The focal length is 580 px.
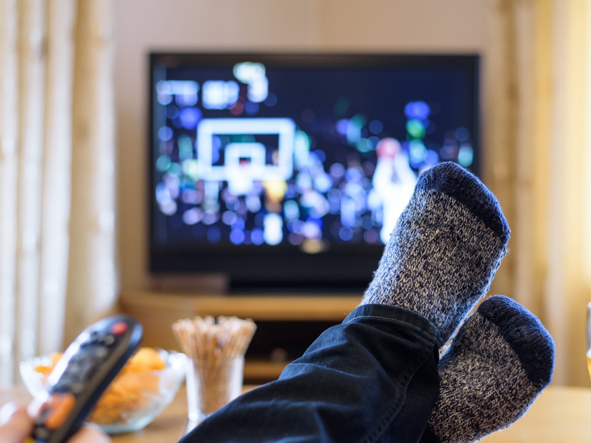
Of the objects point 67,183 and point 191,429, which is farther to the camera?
point 67,183

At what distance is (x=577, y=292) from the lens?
68.9 inches

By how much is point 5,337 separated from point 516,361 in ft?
4.70

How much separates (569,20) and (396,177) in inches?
27.8

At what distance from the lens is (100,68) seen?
188 centimetres

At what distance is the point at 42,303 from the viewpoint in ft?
5.75

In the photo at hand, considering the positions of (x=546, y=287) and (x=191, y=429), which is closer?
(x=191, y=429)

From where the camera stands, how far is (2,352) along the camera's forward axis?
5.27 ft

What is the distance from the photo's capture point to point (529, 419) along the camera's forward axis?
0.67m

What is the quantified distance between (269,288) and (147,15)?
1.13 m

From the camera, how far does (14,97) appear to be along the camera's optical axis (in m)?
1.68

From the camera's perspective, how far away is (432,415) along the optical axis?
1.97 ft

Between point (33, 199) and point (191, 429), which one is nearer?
point (191, 429)

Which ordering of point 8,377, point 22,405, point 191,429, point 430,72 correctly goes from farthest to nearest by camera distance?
point 430,72, point 8,377, point 191,429, point 22,405

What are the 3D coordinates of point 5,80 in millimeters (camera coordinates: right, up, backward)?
(-812, 396, -1642)

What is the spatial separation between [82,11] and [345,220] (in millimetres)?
1100

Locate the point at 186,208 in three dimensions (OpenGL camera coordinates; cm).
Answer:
(-37, 5, -198)

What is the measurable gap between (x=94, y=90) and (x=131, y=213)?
500 millimetres

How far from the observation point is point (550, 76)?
184 centimetres

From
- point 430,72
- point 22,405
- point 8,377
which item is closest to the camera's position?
point 22,405

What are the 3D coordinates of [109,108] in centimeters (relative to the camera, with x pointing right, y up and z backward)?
(-62, 38, -194)

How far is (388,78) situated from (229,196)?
0.67 m

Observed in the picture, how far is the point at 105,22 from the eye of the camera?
1.88 meters
